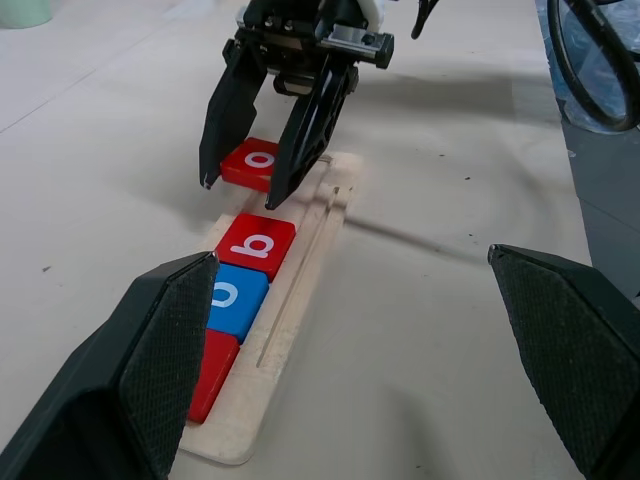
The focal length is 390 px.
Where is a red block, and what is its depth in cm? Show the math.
Location: (221, 345)
Endpoints: (205, 419), (224, 333)
Apparent size = √((224 - 205)² + (419 - 333)²) = 88 px
Real size ≈ 3.1 cm
Depth = focal length × real size / apparent size = 390 × 3.1 / 88 = 13.7 cm
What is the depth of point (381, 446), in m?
0.13
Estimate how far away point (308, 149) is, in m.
0.18
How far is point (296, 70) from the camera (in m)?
0.21
